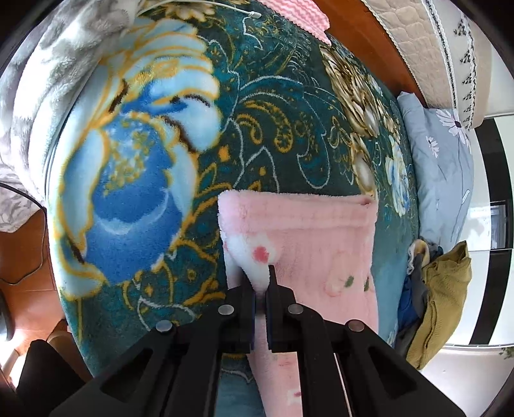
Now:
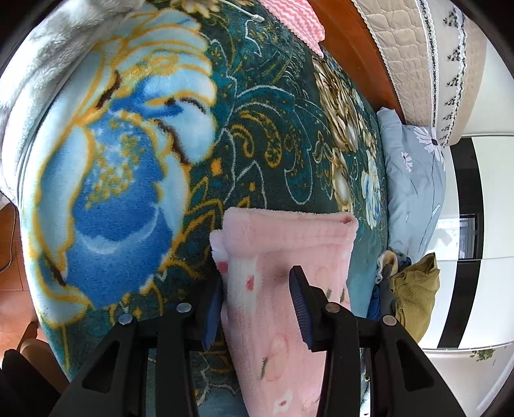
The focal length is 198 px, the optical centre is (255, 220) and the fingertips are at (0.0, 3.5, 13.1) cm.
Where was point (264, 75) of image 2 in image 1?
[267, 67]
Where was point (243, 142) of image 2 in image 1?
[250, 129]
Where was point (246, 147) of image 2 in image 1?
[254, 134]
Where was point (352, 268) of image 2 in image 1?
[380, 256]
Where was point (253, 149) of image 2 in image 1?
[261, 135]
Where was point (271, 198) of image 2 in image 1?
[283, 182]
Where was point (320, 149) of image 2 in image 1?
[336, 134]
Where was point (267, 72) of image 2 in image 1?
[271, 63]
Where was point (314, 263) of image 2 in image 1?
[330, 247]
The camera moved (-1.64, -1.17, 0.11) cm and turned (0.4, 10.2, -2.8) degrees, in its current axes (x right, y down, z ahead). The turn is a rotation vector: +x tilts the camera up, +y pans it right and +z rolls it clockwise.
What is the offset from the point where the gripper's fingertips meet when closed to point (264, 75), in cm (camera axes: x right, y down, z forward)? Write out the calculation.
Same point in image 1: (267, 67)
Lens distortion: too large to triangulate
Estimated depth ~ 15.4 cm
Right of the camera ~ 0.9 cm
Down from the camera ~ -14.1 cm
From the fingertips = (right, down, depth) - fingertips = (0.9, -14.1, 15.4) - (0.0, 3.5, 13.1) = (0.9, -17.6, 2.3) cm
Between the fingers? no
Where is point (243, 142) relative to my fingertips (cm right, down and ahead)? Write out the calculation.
Same point in image 1: (250, 129)
Lens distortion: small
Corrected for the turn = (250, 129) rotated by (-0.4, -10.2, 2.8) degrees = (219, 128)
Parallax in x = 219 - 243 = -24 px
Pixels from centre = 219 - 255 = -36 px
Depth = (focal length * move right - pixels from centre * move ahead) / parallax = (198 * (-1.64) - (-36) * 0.11) / (-24) = (-324.72 - (-3.96)) / (-24) = -320.76 / (-24) = 13.4 cm
Right of the camera ~ -0.9 cm
Down from the camera ~ -5.6 cm
From the fingertips = (right, down, depth) - fingertips = (-0.9, -5.6, 13.4) - (0.0, 3.5, 13.1) = (-0.9, -9.1, 0.3) cm
Between the fingers? no
